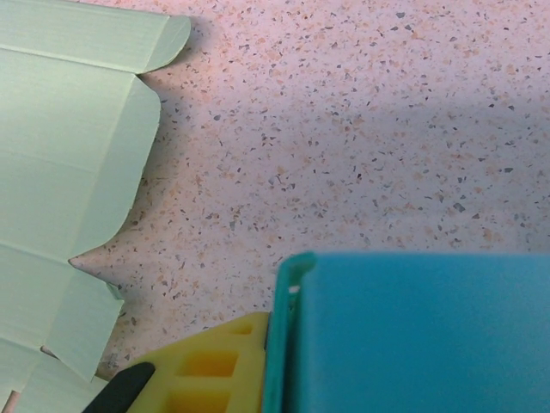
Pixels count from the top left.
1. Distance of point (198, 211) from the lens?
Looks like 15.9 centimeters.
2. does point (180, 354) sit closer to the lens than point (266, 286) does
yes
3. What's the depth of point (76, 337) in this frame?
Around 14.9 centimeters.
4. Point (429, 207) and point (8, 179): which of them is farther from the lens?
I'd go with point (8, 179).
5. Depth to point (364, 132), please.
Estimated at 15.9 centimeters.
6. How distant is point (429, 207) from point (266, 286)?
That's roughly 7.9 centimeters.
